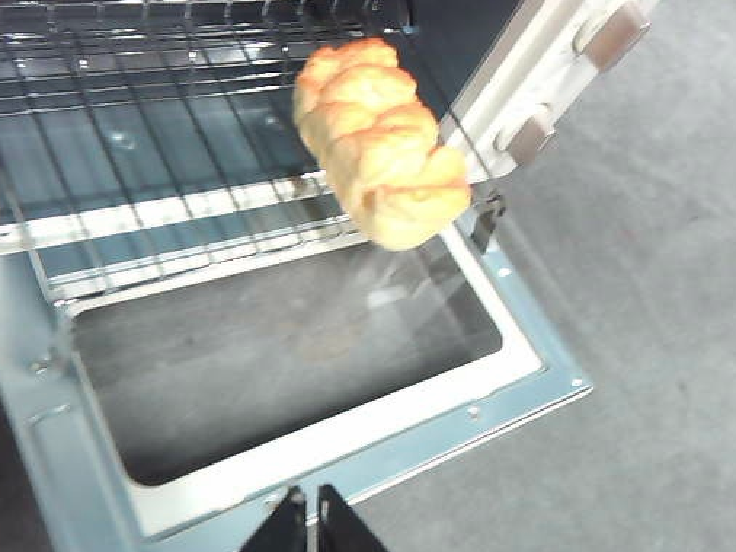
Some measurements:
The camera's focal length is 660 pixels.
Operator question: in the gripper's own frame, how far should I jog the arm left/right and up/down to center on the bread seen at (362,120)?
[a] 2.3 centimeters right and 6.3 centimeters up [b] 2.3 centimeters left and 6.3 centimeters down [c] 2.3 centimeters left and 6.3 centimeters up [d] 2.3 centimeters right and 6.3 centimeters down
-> a
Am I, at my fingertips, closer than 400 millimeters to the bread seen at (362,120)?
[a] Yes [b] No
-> a
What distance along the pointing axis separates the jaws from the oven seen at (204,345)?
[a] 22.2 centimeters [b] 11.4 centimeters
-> a
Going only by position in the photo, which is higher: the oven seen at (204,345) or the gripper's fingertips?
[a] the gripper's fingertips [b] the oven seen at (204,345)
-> b
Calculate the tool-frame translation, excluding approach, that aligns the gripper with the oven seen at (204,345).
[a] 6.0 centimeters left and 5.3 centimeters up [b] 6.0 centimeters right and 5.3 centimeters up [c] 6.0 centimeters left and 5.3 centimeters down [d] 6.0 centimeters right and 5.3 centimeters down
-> c
